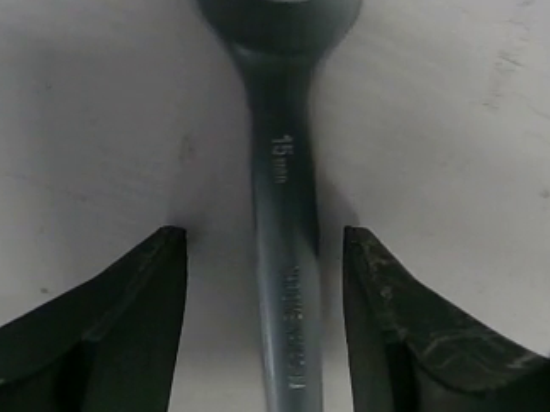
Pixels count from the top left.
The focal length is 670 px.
Query: What lateral offset separates the small flat silver wrench at [286, 243] from the gripper's fingertips?
Result: Right 0.5 cm
Query: Estimate the distance between the camera and the small flat silver wrench at [286, 243].
Result: 14.6 cm
